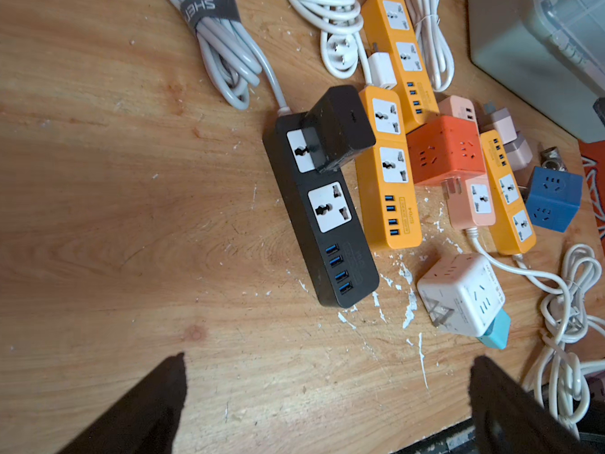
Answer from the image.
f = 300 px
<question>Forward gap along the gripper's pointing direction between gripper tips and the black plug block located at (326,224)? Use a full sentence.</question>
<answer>The approach depth from the fingertips to the black plug block located at (326,224) is about 15.2 cm.</answer>
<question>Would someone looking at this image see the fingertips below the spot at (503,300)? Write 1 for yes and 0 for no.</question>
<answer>1.</answer>
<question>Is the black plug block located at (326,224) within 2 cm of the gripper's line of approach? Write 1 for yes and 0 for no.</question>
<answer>0</answer>
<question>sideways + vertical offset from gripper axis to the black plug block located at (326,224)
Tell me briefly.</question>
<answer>It's 0.3 cm to the right and 4.3 cm down.</answer>
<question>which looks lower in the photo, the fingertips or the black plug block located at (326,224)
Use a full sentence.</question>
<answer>In the photo, the fingertips appear lower than the black plug block located at (326,224).</answer>
